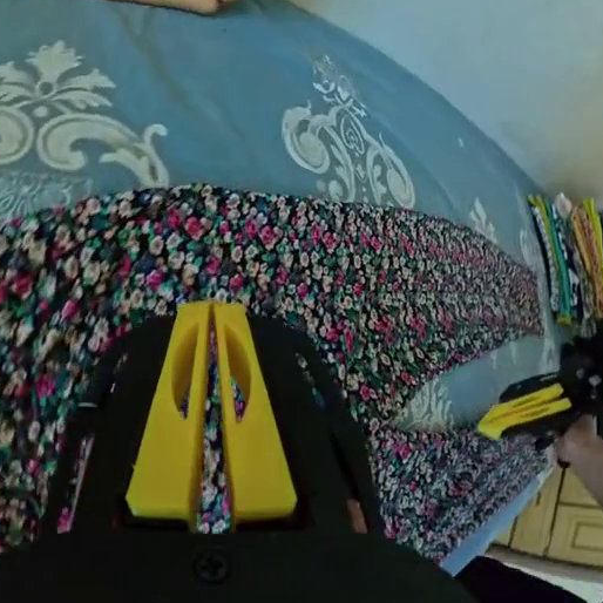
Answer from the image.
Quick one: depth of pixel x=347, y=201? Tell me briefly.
0.485 meters.
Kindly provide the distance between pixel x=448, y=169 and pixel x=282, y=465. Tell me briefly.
Just about 0.848 meters.
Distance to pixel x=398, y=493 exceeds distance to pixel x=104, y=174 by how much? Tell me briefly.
Roughly 0.180 meters farther from the camera.
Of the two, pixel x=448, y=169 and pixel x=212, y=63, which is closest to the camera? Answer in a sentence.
Pixel x=212, y=63 is nearer.
